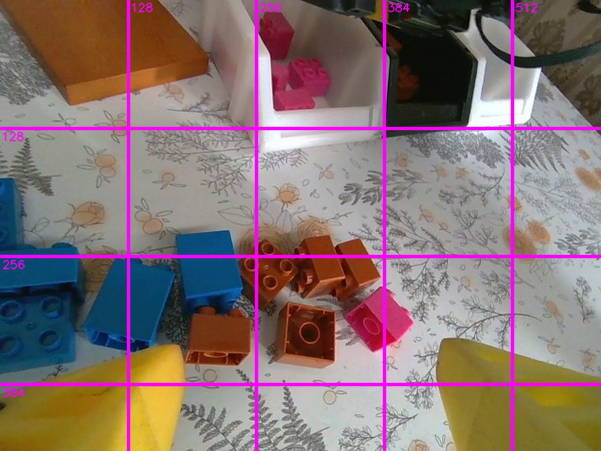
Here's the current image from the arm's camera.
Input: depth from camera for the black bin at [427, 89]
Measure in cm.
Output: 40.1
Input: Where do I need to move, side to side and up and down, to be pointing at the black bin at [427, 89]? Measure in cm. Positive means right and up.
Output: 13.4, 3.2
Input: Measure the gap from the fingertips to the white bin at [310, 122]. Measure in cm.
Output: 22.4
